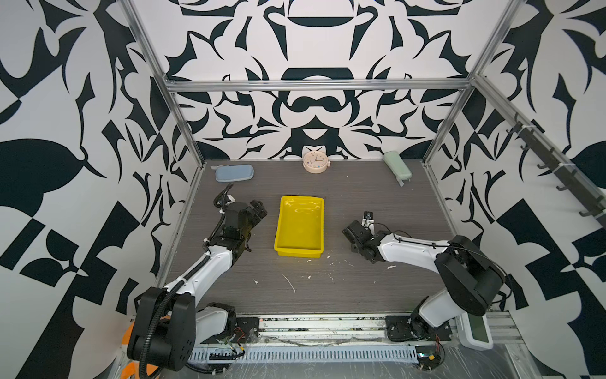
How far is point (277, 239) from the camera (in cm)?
88.7
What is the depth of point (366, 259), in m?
0.706
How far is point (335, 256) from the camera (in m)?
0.912
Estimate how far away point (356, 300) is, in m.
0.812
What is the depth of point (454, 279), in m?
0.455
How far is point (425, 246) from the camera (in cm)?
53.7
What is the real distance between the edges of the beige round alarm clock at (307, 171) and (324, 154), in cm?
13.5
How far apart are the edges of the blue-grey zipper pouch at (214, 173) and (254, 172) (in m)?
0.190
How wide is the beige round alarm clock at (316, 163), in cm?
13.0
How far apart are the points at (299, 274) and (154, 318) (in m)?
0.497
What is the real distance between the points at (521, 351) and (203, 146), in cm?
144.2
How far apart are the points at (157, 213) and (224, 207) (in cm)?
44.6
